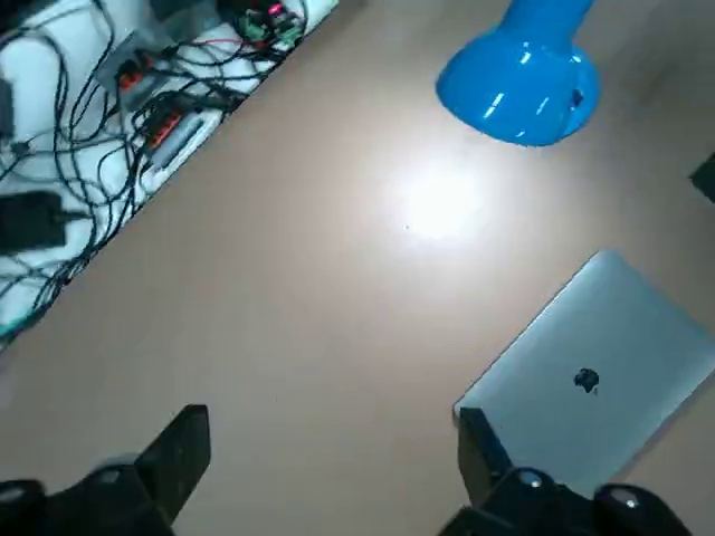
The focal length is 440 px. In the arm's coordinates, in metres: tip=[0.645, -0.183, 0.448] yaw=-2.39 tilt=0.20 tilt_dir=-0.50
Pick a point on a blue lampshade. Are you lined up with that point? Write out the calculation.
Blue lampshade: pixel (520, 84)
Going straight down, the gripper lands at: (379, 330)
Offset right in the picture ≈ 0.112 m
Offset up in the picture ≈ 0.193 m
Picture right, in the arm's axes = (cos(yaw), sin(yaw)) = (cos(-2.39), sin(-2.39)) = (-0.731, -0.683)
Picture up, in the arm's axes = (-sin(yaw), cos(yaw)) = (0.683, -0.731)
Move = offset right × picture right + offset up × picture up = 0.112 × (-0.731, -0.683) + 0.193 × (0.683, -0.731) = (0.050, -0.218) m
Goal = tip + move = (0.645, -0.183) + (0.050, -0.218) = (0.695, -0.401) m
Length of the move = √(0.050² + (-0.218)²) = 0.224 m
Lined up (within 0.02 m)? 0.224 ≥ 0.02, so no
